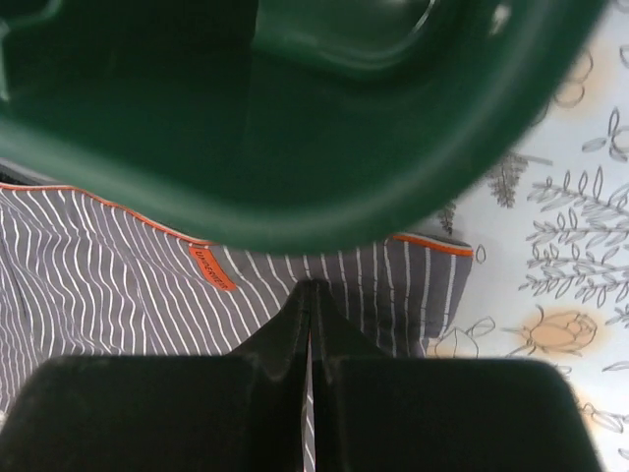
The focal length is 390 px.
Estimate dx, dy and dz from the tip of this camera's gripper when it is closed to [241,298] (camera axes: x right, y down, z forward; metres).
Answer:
(-0.030, 0.005, 0.014)

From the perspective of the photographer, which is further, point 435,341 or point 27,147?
point 435,341

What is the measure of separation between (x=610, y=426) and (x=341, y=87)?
153mm

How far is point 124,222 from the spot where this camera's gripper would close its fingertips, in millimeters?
85

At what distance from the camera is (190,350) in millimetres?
188

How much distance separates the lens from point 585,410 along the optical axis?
0.459 feet

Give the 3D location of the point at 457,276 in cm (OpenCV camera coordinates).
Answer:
(4.7, 1.2, 12.7)

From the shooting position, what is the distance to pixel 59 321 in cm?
21.2

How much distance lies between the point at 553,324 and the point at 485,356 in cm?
2.9

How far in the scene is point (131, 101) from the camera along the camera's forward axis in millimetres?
61

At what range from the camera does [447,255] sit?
12.3cm

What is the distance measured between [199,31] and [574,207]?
11.0 cm

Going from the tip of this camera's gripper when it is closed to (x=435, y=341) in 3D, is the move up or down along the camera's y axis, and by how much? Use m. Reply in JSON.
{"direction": "down", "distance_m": 0.019}

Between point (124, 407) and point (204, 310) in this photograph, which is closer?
point (124, 407)

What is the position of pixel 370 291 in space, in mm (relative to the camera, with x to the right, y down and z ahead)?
(20, 18, 139)

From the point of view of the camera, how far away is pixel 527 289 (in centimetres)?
12.6

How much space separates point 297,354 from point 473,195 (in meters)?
0.074

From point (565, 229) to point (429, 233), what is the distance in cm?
3.9

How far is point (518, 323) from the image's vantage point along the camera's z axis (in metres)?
0.132

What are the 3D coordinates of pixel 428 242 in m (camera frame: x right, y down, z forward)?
(0.036, 0.001, 0.123)

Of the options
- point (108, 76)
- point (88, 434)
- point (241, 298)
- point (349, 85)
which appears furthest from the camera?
point (241, 298)

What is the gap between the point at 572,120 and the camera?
3.96 inches

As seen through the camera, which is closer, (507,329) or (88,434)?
(88,434)

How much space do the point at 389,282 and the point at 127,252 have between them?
116mm

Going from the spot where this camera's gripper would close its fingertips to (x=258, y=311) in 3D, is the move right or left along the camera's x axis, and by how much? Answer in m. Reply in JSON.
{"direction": "left", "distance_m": 0.022}

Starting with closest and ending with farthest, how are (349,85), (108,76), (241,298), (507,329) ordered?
(108,76) < (349,85) < (507,329) < (241,298)

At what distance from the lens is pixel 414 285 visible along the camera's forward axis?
0.131m
